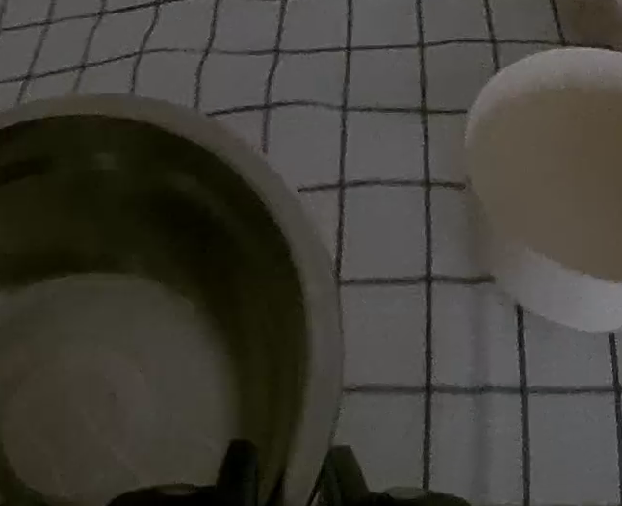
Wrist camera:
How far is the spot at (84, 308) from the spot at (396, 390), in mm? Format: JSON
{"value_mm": 129}
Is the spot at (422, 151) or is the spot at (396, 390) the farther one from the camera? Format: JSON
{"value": "spot at (422, 151)"}
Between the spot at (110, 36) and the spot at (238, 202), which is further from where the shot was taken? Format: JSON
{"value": "spot at (110, 36)"}
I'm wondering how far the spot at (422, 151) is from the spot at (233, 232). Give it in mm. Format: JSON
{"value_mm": 166}
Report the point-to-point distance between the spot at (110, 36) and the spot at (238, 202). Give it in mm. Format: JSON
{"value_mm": 273}
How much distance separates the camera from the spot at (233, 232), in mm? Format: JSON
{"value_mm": 197}
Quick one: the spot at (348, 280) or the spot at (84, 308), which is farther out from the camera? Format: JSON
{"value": "spot at (348, 280)"}
